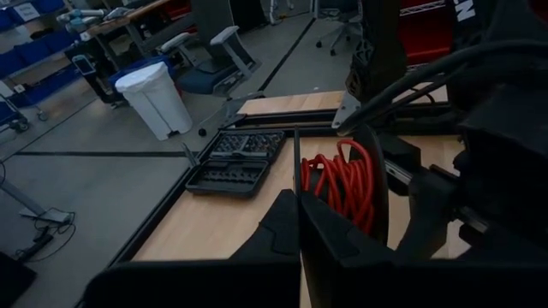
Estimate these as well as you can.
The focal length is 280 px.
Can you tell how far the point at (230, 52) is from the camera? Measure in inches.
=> 72.8 in
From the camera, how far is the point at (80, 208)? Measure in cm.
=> 214.5 cm
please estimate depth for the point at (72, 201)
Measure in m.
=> 2.267 m
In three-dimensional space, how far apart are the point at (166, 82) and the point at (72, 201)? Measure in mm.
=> 1255 mm
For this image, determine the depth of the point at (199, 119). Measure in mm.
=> 2699 mm
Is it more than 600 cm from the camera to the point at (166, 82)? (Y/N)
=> N
